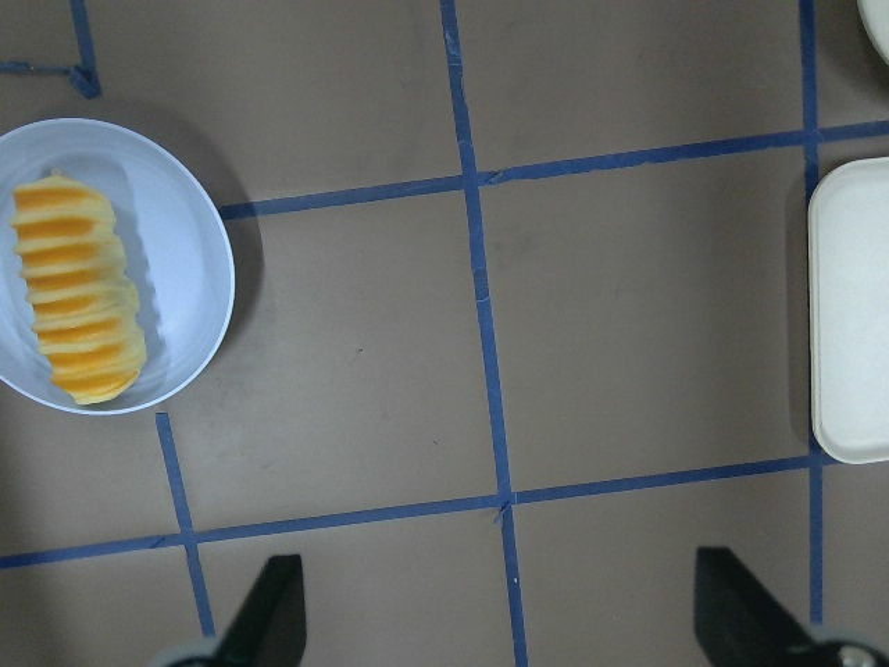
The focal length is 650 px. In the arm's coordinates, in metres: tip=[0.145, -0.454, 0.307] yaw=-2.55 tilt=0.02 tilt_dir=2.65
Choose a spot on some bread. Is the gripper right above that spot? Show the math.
Bread: pixel (81, 295)
Going straight down, the gripper lands at: (461, 358)
Gap right in the picture ≈ -0.246 m
Gap up in the picture ≈ 0.055 m
Picture right, in the arm's axes = (cos(yaw), sin(yaw)) = (cos(-2.55), sin(-2.55)) = (-0.830, -0.558)
Picture up, in the arm's axes = (-sin(yaw), cos(yaw)) = (0.558, -0.830)
Move = gap right × picture right + gap up × picture up = -0.246 × (-0.830, -0.558) + 0.055 × (0.558, -0.830) = (0.235, 0.092) m
Goal = tip + move = (0.145, -0.454) + (0.235, 0.092) = (0.380, -0.362) m
Length of the move = √(0.235² + 0.092²) = 0.252 m
Lined up (within 0.02 m)? 0.252 ≥ 0.02, so no
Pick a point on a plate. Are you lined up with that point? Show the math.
Plate: pixel (181, 267)
Going straight down, the gripper lands at: (461, 358)
Gap right in the picture ≈ -0.196 m
Gap up in the picture ≈ 0.070 m
Picture right, in the arm's axes = (cos(yaw), sin(yaw)) = (cos(-2.55), sin(-2.55)) = (-0.830, -0.558)
Picture up, in the arm's axes = (-sin(yaw), cos(yaw)) = (0.558, -0.830)
Move = gap right × picture right + gap up × picture up = -0.196 × (-0.830, -0.558) + 0.070 × (0.558, -0.830) = (0.202, 0.051) m
Goal = tip + move = (0.145, -0.454) + (0.202, 0.051) = (0.347, -0.403) m
Length of the move = √(0.202² + 0.051²) = 0.208 m
Lined up (within 0.02 m)? 0.208 ≥ 0.02, so no
